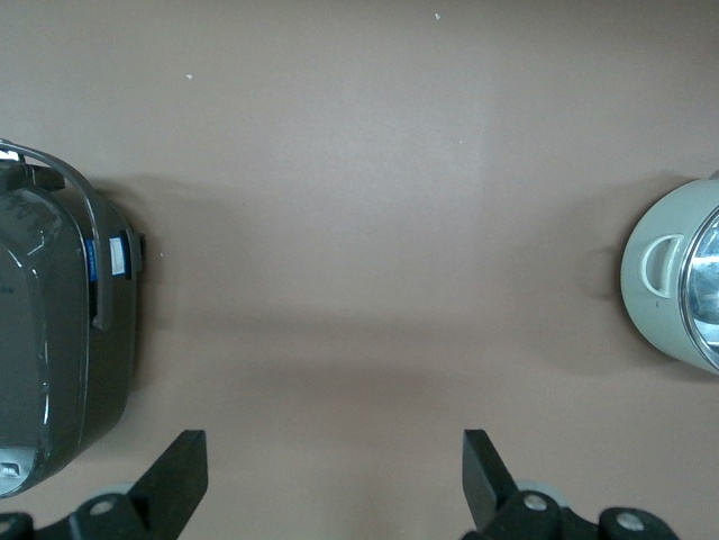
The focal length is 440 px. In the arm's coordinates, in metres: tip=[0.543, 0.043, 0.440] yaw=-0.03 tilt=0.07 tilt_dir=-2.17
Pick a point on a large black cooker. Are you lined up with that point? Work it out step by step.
Large black cooker: at (45, 349)
Spot straight below the gripper: (367, 272)
Gap right in the picture ≈ -0.321 m
Gap up in the picture ≈ -0.045 m
Picture right, in the arm's axes = (cos(yaw), sin(yaw)) = (cos(-0.03), sin(-0.03)) = (1.000, -0.030)
Picture up, in the arm's axes = (-sin(yaw), cos(yaw)) = (0.030, 1.000)
Move = gap right × picture right + gap up × picture up = -0.321 × (1.000, -0.030) + (-0.045) × (0.030, 1.000) = (-0.322, -0.035) m
New position = tip + move = (0.543, 0.043) + (-0.322, -0.035) = (0.221, 0.008) m
Distance to move = √((-0.322)² + (-0.035)²) = 0.324 m
Lined up (within 0.02 m)? 0.324 ≥ 0.02, so no
